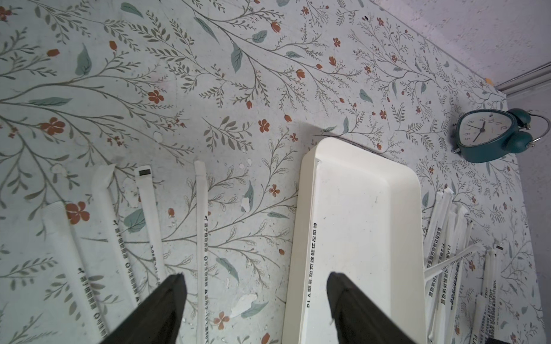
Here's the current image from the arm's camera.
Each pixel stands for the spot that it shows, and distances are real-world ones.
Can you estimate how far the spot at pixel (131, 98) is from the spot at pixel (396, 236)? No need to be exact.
The distance is about 376 mm.
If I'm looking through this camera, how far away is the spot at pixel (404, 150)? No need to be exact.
About 369 mm from the camera.
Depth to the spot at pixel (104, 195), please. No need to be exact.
Somewhere near 170 mm.
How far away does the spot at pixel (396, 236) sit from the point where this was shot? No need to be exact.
It's about 304 mm away.
